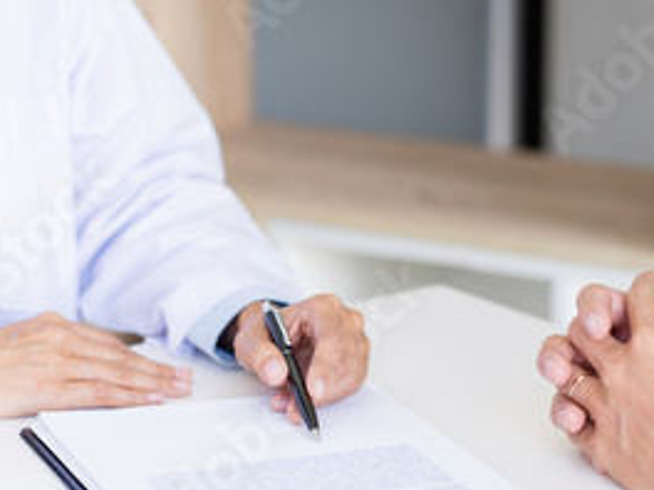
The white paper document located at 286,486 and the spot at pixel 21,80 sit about 59 cm from each other.
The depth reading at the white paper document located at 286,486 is 130 cm.
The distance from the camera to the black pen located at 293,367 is 146 cm.
